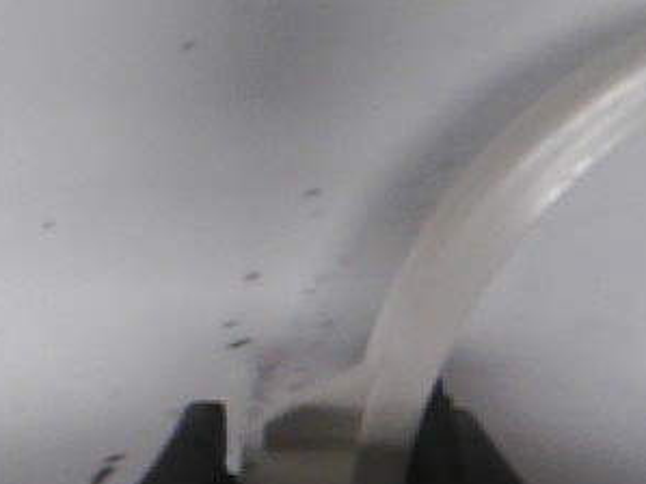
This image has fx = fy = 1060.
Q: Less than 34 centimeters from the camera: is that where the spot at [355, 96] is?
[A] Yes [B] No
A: [A]
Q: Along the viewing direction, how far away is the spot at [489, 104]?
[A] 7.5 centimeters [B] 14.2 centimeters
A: [B]
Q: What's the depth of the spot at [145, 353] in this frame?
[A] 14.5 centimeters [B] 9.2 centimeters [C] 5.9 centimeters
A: [A]
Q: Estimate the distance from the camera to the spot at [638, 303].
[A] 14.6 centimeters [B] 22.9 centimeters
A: [A]
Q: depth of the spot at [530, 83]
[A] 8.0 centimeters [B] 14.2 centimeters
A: [B]
